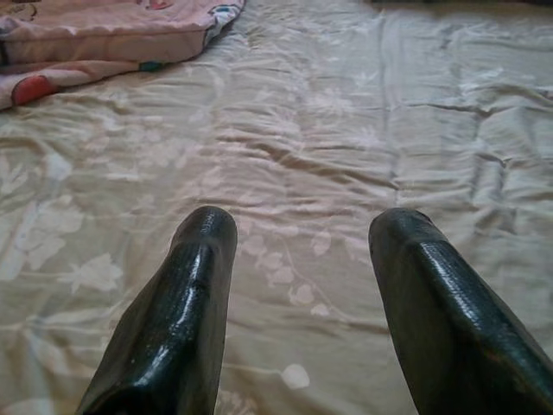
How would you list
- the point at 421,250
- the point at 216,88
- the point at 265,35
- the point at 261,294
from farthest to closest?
the point at 265,35, the point at 216,88, the point at 261,294, the point at 421,250

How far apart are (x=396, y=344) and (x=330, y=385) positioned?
22.6 cm

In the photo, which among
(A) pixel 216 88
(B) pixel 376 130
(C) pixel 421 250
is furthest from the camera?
(A) pixel 216 88

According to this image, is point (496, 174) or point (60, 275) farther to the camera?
point (496, 174)

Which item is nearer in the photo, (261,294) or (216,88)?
(261,294)

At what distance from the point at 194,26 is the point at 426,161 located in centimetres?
50.1

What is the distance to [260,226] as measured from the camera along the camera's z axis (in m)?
0.402

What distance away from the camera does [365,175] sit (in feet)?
1.519

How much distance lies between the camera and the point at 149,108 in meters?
0.571

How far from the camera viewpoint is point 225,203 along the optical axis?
0.426 meters

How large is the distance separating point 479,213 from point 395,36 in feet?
1.735

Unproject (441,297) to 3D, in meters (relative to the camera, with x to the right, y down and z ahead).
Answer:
(0.031, 0.017, 0.063)

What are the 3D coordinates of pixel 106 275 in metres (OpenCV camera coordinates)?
(-0.171, 0.069, 0.355)

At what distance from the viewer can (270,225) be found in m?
0.404

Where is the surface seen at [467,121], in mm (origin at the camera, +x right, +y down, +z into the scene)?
(308, -137, 551)

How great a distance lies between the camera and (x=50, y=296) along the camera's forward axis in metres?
0.335

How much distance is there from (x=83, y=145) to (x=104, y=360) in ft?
1.693

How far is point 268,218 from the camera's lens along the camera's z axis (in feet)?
1.350

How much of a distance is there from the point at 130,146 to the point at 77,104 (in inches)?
6.24

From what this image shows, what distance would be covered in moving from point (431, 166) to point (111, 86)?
1.774ft

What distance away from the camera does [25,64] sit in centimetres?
59.7

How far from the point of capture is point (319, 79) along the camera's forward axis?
64.4 cm

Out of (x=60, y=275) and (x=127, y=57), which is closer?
(x=60, y=275)
